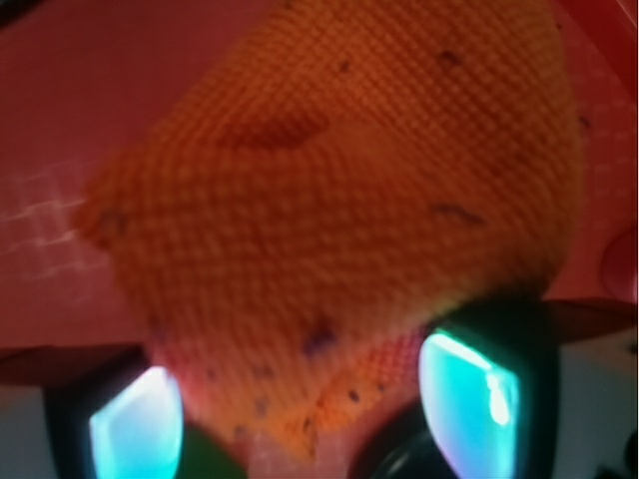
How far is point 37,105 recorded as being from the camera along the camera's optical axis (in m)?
0.07

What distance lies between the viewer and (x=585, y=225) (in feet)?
0.28

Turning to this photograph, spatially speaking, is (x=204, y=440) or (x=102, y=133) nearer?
(x=102, y=133)

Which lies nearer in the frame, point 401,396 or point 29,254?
point 29,254

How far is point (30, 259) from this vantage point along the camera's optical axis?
3.01 inches

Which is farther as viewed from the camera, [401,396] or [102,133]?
[401,396]

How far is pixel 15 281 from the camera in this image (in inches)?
3.06

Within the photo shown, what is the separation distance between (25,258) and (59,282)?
0.01m

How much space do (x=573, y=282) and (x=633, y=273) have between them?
1.6 centimetres

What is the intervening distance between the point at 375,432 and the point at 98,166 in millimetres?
106

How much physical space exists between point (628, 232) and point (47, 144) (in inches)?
6.12

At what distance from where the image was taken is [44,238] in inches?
2.97

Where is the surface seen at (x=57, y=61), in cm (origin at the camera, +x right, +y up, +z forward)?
(-5.3, 4.0, 6.5)

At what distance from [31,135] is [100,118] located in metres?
0.02

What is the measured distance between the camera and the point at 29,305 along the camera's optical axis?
0.261 feet

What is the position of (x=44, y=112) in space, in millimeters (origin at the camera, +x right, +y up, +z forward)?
(-57, 29, 68)

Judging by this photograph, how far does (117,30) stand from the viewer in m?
0.07

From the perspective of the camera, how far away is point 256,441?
0.312 ft

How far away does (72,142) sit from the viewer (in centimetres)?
7.0

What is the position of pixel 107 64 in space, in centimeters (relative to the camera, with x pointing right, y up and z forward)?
(-4.2, 3.8, 6.7)
